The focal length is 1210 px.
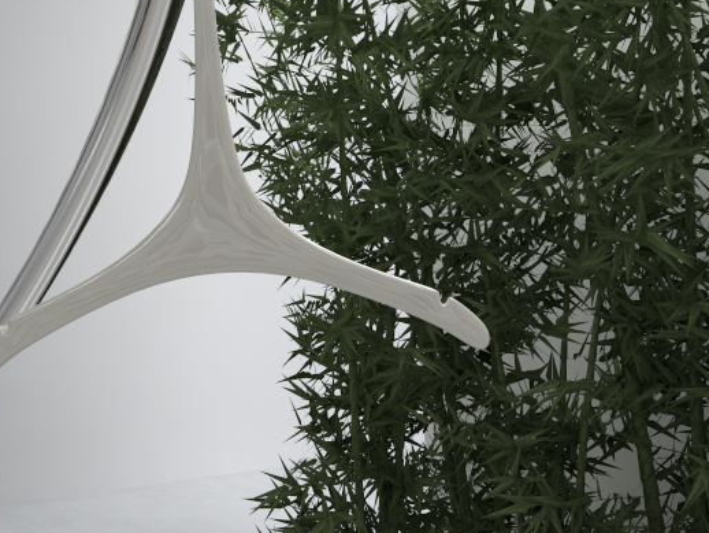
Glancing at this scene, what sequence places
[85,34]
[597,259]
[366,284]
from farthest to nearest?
[85,34] > [597,259] > [366,284]

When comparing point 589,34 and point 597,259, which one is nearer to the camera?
point 589,34

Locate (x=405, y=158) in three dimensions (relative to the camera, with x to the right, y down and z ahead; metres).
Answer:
(0.15, -0.33, 3.65)

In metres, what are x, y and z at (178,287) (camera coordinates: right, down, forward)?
(-1.23, 0.14, 8.47)

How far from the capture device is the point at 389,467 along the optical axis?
363cm

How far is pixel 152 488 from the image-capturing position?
8.18 metres

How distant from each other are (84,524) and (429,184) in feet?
14.5

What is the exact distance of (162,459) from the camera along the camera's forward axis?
839 cm

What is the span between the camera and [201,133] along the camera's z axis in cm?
96

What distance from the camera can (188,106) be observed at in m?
8.54

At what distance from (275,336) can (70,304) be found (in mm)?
7835

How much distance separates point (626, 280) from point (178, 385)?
5.79m

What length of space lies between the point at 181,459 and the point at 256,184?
2021 millimetres

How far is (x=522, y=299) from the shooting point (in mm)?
3306

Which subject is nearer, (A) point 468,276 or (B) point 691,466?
(B) point 691,466

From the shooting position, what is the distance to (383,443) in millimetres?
3613

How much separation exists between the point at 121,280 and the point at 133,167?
7551 millimetres

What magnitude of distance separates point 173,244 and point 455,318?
23cm

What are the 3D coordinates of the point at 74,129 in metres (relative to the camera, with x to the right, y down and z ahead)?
(-1.90, -0.93, 8.18)

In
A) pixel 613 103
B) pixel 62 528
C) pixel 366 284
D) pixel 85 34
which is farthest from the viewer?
pixel 85 34

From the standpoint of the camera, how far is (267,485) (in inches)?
316

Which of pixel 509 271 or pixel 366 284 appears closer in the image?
pixel 366 284

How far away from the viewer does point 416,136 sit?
3636 millimetres
